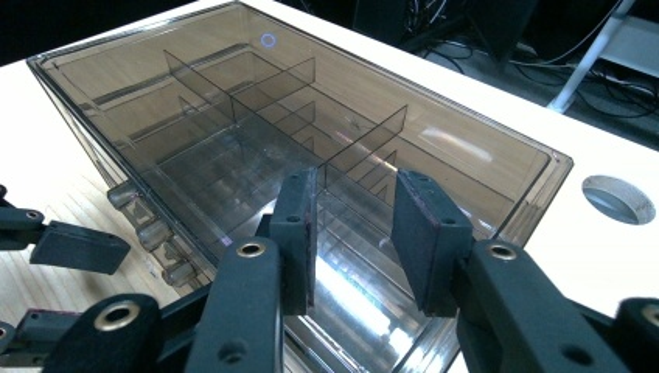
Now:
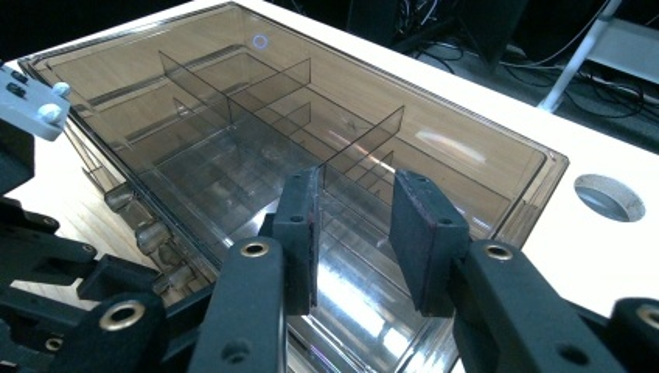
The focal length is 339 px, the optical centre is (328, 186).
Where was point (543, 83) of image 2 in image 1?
[554, 82]
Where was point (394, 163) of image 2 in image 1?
[396, 163]
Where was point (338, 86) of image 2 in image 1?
[342, 85]
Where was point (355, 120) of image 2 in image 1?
[358, 119]
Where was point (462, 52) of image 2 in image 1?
[471, 50]
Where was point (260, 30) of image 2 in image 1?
[265, 28]
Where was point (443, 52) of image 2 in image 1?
[452, 50]
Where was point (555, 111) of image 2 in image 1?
[566, 110]
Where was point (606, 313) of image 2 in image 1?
[611, 313]
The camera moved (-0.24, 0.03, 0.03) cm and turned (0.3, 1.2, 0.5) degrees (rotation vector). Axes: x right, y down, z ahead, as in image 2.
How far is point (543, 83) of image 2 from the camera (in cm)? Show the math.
In image 1: (554, 82)
Lens distortion: small
Without the rotation = (554, 82) rotated by (-0.3, -1.2, -0.5) degrees = (543, 83)
Shift in x = 543 − 543 = 0 px, too small to triangulate
Depth ≈ 153.5 cm
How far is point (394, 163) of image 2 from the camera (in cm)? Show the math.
In image 1: (396, 163)
Lens distortion: small
Without the rotation = (396, 163) rotated by (-0.3, -1.2, -0.5) degrees = (388, 164)
Shift in x = 388 − 394 = -6 px, too small to triangulate
Depth ≈ 21.1 cm
